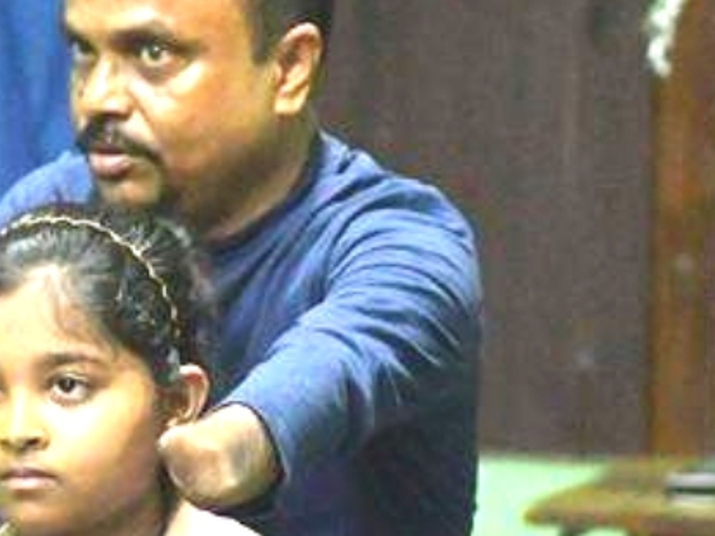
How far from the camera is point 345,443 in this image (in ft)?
12.7

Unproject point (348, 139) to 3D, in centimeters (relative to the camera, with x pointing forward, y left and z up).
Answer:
(946, 1, 19)

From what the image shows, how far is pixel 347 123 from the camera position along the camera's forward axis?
942 centimetres

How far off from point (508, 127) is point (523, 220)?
0.14 metres

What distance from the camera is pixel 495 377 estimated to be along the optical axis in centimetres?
946

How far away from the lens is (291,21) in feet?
14.3

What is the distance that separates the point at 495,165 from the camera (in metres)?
9.36

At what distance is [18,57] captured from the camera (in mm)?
9247

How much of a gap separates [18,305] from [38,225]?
0.09m

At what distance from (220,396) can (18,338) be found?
0.28 meters

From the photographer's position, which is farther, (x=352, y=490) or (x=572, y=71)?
(x=572, y=71)

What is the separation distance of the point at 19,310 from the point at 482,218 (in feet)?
17.7

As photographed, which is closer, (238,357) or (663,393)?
(238,357)

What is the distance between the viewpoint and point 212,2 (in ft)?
14.0

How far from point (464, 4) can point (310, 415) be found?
5.59 meters

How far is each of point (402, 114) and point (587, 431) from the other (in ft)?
1.81

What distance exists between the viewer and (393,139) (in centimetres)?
941

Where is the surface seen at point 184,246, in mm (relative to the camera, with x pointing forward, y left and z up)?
(4147, 115, 14)

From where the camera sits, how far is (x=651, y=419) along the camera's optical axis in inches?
365

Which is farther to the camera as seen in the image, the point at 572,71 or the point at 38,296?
the point at 572,71

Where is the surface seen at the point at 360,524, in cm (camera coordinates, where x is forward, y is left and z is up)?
(442, 0, -18)
